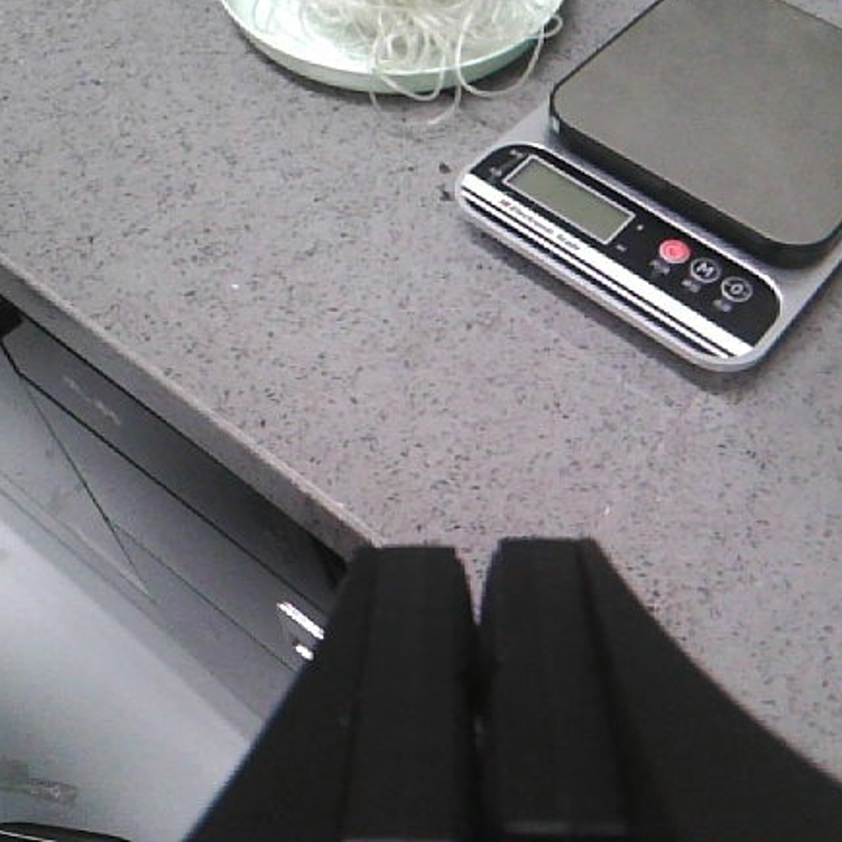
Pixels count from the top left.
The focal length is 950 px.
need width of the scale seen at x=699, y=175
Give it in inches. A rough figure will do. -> 6 in.
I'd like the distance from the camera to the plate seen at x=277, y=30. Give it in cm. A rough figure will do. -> 48 cm.
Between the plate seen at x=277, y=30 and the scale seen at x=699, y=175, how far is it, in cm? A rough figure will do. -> 22 cm.
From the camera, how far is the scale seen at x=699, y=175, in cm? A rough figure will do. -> 40 cm.
